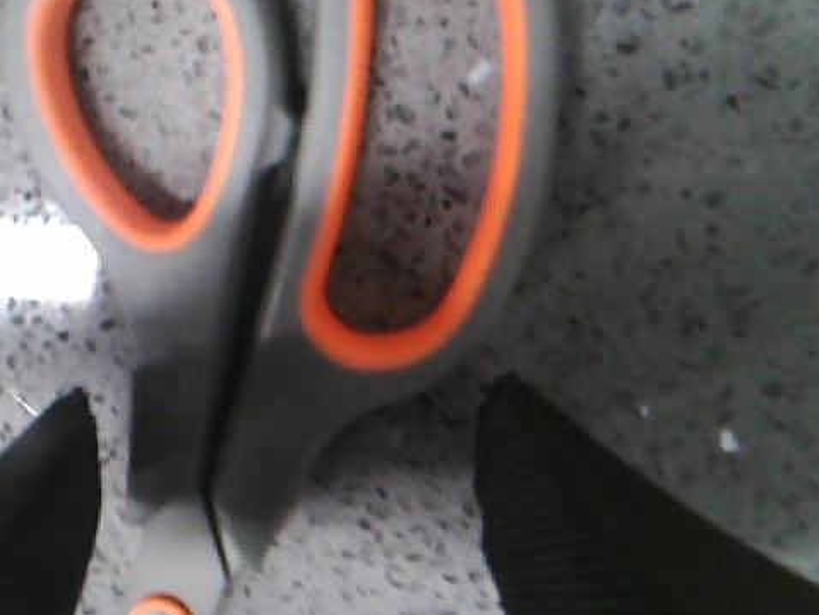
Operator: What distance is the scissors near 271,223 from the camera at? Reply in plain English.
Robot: From where the picture was taken, the scissors near 271,223 is about 12.1 centimeters away.
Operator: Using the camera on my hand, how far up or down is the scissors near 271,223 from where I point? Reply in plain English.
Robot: In the gripper's frame, the scissors near 271,223 sits relative to its pointing line, up or down, at 2.9 centimeters up.
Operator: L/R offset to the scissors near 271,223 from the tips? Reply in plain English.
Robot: For the fingers to line up with the scissors near 271,223, the hand should shift 0.4 centimeters left.
